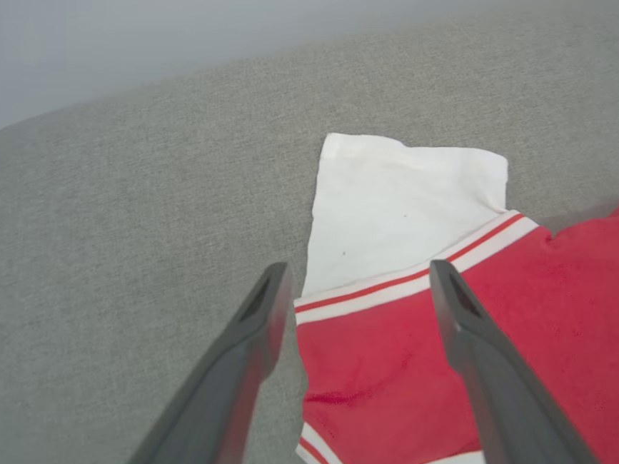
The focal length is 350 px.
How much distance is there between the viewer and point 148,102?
317 millimetres

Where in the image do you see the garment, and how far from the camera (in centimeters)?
(552, 323), 19.9 centimeters

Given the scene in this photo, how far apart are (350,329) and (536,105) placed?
0.23m

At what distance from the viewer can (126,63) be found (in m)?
0.47

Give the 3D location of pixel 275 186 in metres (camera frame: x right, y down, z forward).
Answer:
(-0.024, -0.033, 0.260)

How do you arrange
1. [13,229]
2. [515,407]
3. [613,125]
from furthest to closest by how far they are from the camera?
[13,229]
[613,125]
[515,407]

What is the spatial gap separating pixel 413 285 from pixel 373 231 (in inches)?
1.77

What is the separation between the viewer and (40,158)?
1.023ft

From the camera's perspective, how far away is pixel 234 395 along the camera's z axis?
0.07 metres

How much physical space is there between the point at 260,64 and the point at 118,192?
15.7cm

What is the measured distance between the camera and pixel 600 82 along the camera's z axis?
0.25m

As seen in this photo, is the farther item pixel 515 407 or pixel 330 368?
pixel 330 368

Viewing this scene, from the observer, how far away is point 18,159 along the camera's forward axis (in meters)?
0.32

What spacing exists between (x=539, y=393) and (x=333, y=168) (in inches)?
8.33

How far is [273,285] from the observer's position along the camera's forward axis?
0.10m

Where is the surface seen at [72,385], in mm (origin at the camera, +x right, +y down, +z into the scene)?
(-150, 99, 240)

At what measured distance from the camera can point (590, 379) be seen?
18.2 centimetres

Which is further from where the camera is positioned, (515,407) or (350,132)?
(350,132)
